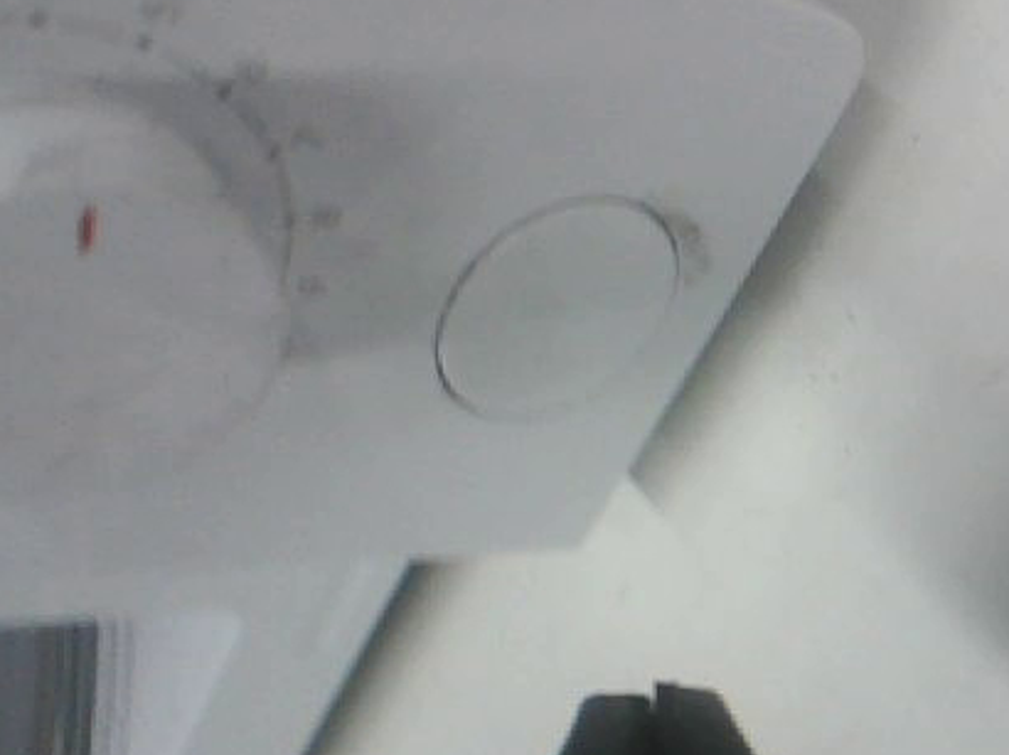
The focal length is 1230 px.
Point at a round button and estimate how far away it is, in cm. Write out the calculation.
Position in the image: (574, 306)
Edges: (459, 404), (654, 209)
Span in pixels = √((654 − 459)² + (404 − 209)²) = 276 px
Actual span ≈ 3.5 cm
Distance = focal length × actual span / span in pixels = 1230 × 3.5 / 276 = 15.6 cm
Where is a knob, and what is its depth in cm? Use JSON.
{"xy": [67, 291], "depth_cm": 10.2}
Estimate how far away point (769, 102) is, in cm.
15.3
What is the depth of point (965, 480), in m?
0.166
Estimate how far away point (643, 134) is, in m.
0.144
